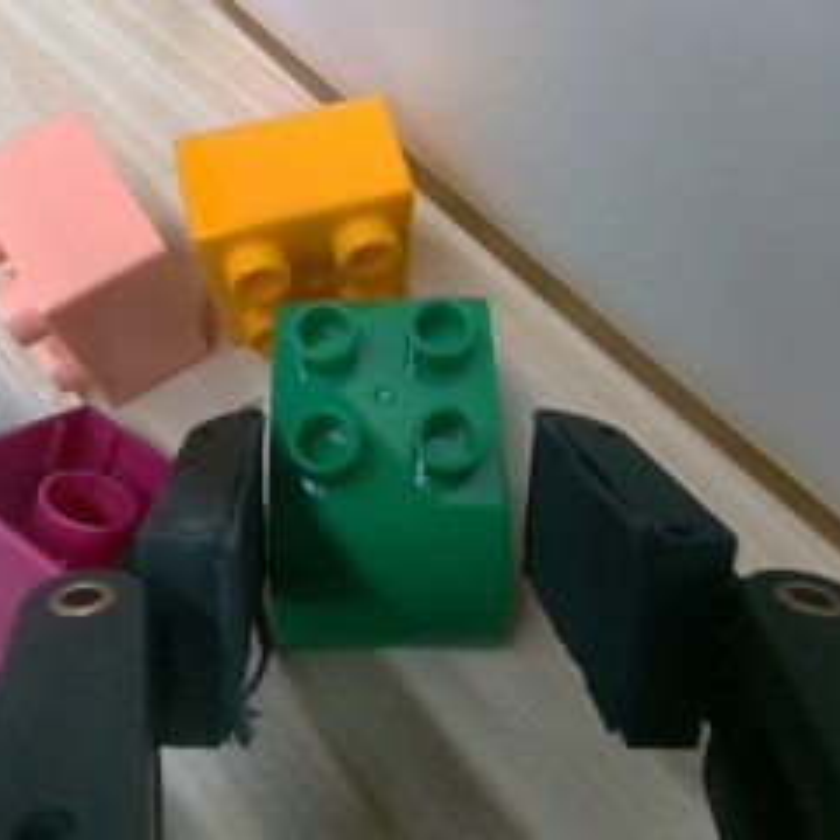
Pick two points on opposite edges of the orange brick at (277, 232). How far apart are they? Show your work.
True size ≈ 3.1 cm
Edges: (192, 250), (415, 203)
Apparent size = √((415 - 192)² + (250 - 203)²) = 228 px
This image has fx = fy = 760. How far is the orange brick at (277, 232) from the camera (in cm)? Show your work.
Depth = focal length · true size / apparent size = 760 · 3.1 / 228 = 10.3 cm
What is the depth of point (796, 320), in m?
0.08
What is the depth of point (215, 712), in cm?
7.4
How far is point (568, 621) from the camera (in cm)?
8.9
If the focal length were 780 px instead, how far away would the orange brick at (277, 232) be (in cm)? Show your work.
Depth = focal length · true size / apparent size = 780 · 3.1 / 228 = 10.6 cm
